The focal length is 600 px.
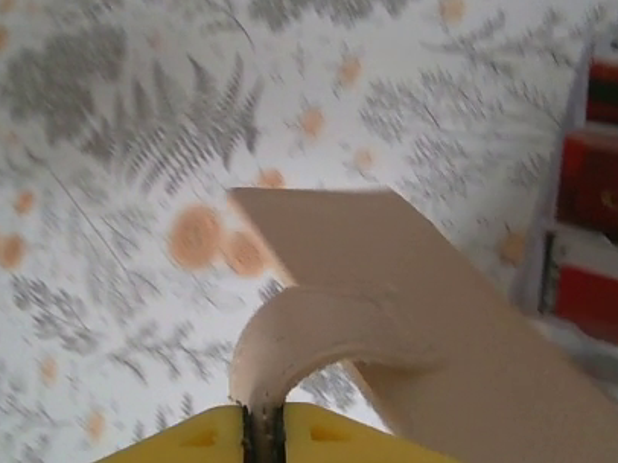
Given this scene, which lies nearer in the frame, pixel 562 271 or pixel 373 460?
pixel 373 460

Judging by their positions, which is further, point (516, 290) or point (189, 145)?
point (189, 145)

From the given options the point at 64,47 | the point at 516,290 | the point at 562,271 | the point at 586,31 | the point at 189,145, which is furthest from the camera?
the point at 64,47

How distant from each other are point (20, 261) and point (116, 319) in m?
0.114

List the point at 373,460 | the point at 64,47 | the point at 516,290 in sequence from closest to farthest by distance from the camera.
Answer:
the point at 373,460
the point at 516,290
the point at 64,47

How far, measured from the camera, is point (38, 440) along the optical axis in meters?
0.376

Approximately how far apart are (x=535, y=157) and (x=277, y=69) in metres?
0.160

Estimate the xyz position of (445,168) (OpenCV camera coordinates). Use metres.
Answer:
(0.066, -0.031, 0.298)

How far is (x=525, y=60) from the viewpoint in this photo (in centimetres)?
29.2

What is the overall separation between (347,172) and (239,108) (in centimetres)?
8.9

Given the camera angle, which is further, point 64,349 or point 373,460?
point 64,349

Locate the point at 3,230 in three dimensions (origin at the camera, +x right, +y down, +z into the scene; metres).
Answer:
(-0.240, 0.000, 0.447)

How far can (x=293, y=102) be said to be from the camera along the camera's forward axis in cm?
34.9

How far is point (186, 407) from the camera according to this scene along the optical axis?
1.090 feet

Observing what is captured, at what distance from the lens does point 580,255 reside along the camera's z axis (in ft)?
0.696

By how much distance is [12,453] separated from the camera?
38.5 centimetres

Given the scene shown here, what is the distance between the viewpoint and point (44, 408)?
15.01 inches

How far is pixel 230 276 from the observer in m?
0.340

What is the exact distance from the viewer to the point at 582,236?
0.703 feet

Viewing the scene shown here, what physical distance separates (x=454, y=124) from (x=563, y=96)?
1.97 inches

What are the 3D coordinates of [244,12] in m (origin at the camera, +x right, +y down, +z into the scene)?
(-0.043, -0.144, 0.385)

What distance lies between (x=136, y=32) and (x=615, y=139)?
344 millimetres

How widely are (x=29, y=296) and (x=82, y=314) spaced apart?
0.194 feet
